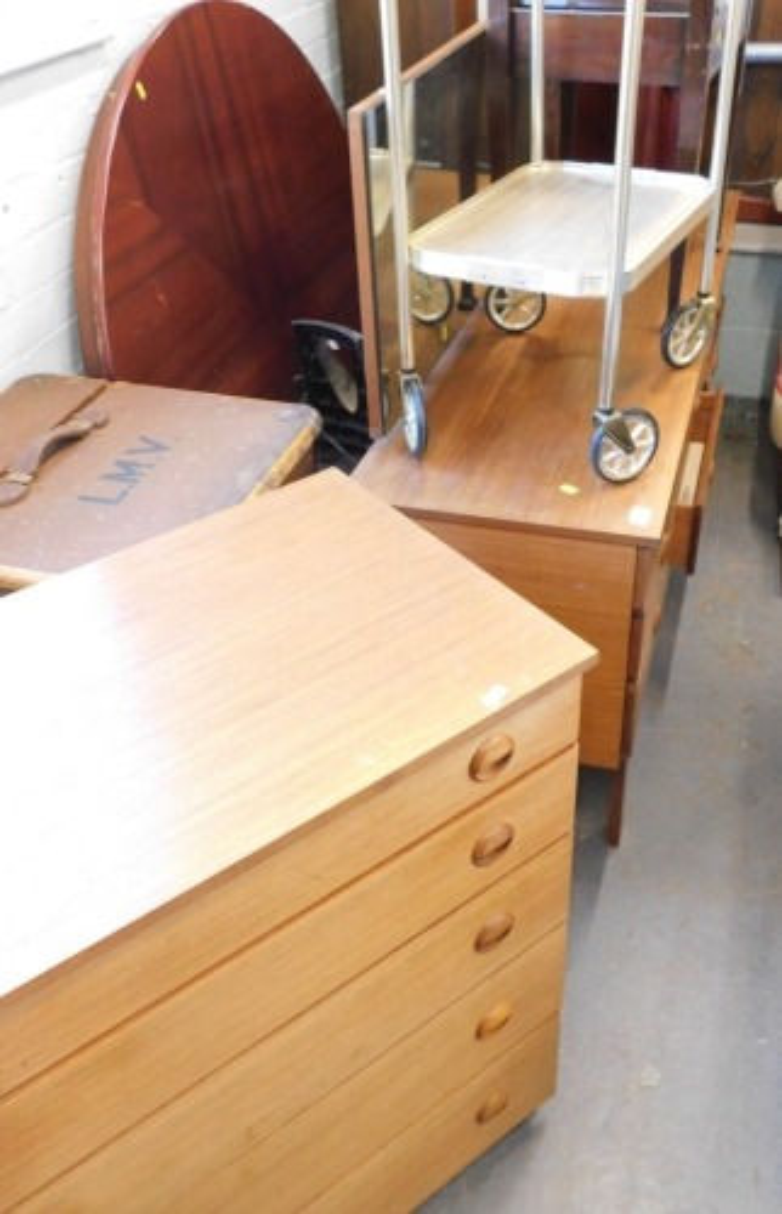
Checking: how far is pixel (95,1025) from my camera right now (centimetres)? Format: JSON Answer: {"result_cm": 191.4}
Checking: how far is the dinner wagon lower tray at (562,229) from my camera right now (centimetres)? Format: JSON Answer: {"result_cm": 279.8}
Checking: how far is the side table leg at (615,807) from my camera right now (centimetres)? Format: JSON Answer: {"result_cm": 299.1}
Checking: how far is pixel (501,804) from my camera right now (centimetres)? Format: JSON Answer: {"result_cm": 217.6}
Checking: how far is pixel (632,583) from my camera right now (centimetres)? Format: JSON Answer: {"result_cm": 262.4}
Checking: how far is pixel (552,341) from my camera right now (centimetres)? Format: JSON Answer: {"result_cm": 309.9}
